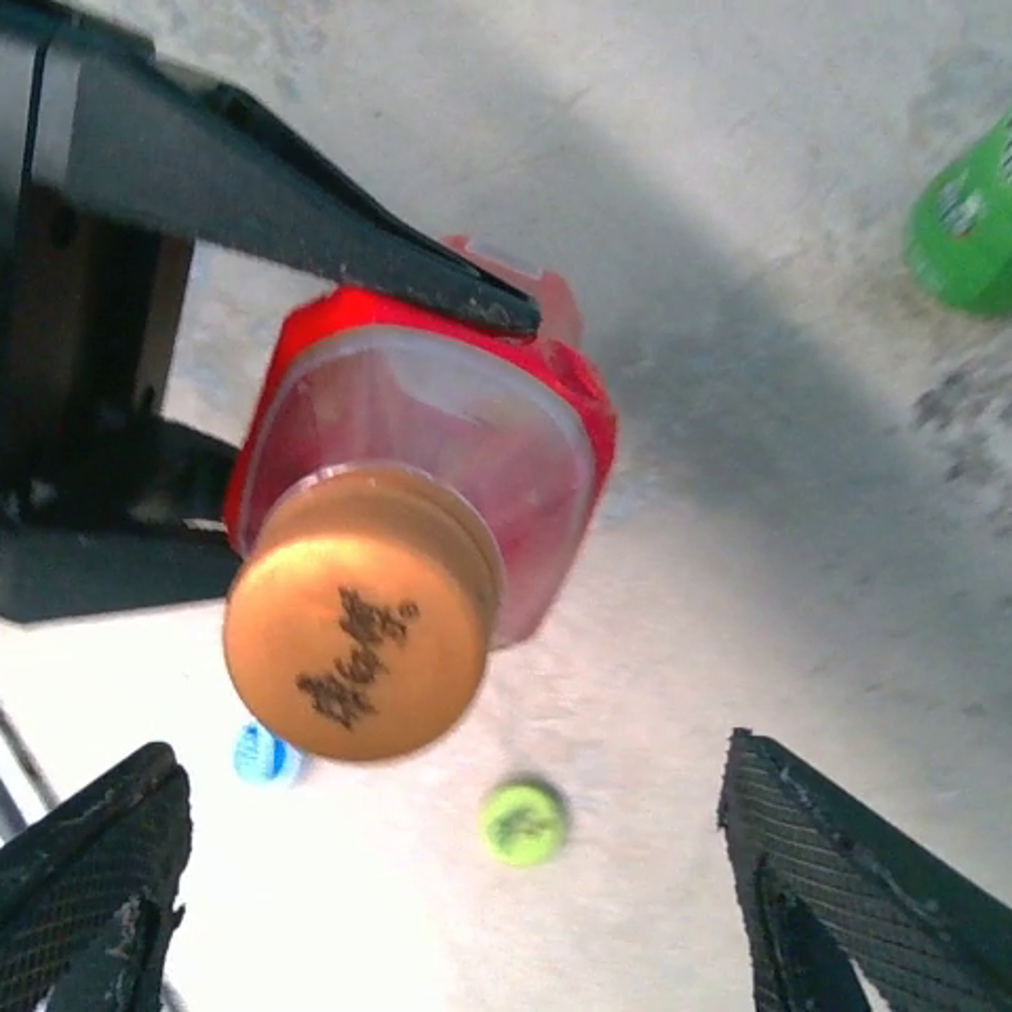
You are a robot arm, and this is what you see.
From this photo, how wide is the orange cap?
Answer: 2.7 centimetres.
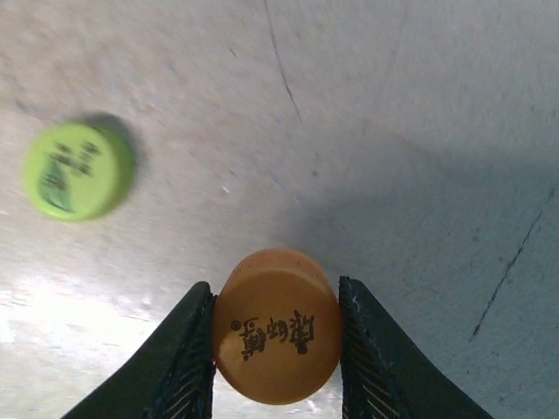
From this photo, how wide is the yellow-green cap?
Answer: 3.1 centimetres.
